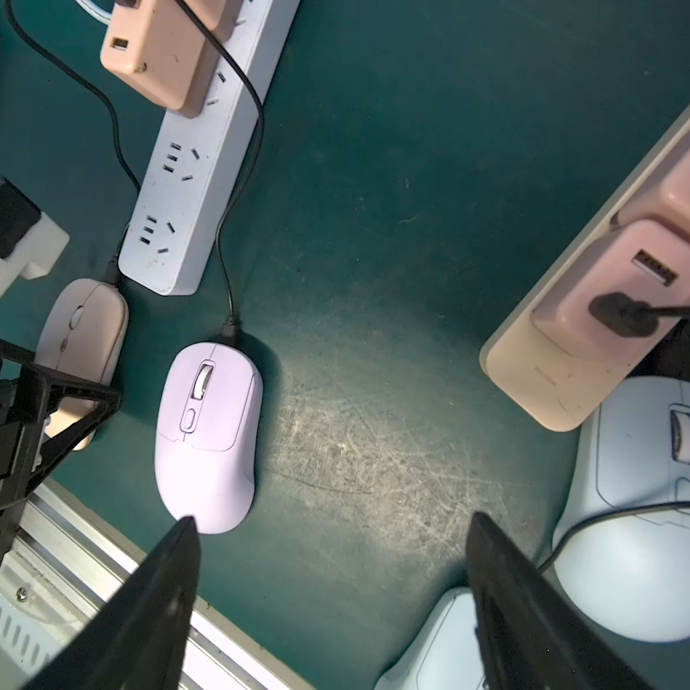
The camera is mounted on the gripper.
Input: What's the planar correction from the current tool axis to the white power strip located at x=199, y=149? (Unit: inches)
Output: Left 3.1 inches, up 2.9 inches
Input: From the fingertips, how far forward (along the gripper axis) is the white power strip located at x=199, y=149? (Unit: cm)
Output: Approx. 17.8 centimetres
